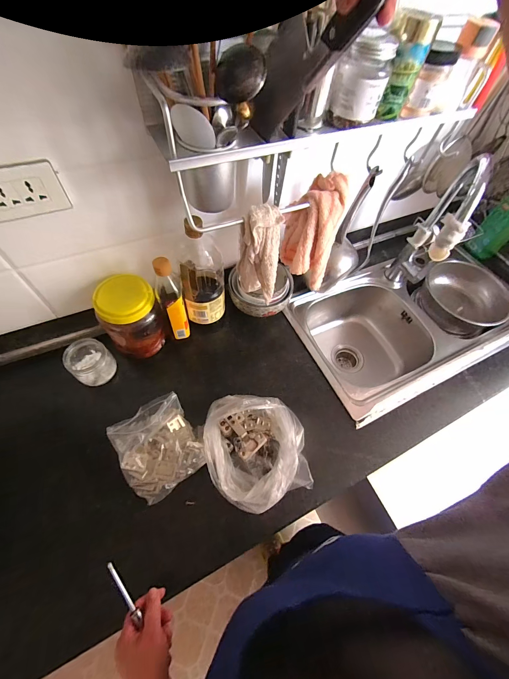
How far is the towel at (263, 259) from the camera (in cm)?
54.4
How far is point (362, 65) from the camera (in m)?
0.392
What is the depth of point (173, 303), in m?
0.578
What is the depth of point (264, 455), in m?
0.504
